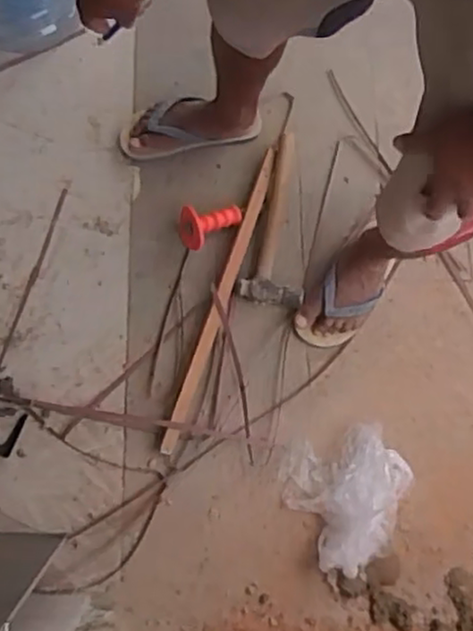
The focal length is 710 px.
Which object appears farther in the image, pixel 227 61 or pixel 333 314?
pixel 333 314

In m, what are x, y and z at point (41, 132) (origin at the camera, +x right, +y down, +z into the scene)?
(-0.369, -0.344, 1.300)

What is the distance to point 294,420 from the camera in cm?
123.9

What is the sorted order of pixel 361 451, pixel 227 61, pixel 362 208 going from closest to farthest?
pixel 227 61
pixel 361 451
pixel 362 208

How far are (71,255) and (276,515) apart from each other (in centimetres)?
55.9

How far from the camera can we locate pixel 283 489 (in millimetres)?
1208

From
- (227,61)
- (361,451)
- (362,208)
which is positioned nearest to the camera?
(227,61)

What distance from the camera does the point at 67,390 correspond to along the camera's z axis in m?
1.21

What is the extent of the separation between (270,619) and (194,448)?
0.931 feet

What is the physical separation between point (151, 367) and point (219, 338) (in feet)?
0.41

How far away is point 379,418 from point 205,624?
43.4 cm

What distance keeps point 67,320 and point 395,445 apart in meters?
0.60

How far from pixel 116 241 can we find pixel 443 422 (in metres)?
0.66

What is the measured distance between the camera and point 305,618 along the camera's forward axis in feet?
3.89

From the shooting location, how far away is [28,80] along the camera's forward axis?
131.2cm

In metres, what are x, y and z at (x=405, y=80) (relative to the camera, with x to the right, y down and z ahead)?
(0.331, -0.461, 1.372)

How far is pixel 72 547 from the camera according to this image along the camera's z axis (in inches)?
45.72

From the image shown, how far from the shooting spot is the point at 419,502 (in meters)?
1.26

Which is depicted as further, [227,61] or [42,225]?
[42,225]

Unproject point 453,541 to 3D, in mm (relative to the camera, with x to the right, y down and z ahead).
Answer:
(358, 369, 1253)

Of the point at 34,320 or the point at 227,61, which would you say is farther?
the point at 34,320

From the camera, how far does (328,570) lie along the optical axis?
3.900ft

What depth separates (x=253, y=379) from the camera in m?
1.23
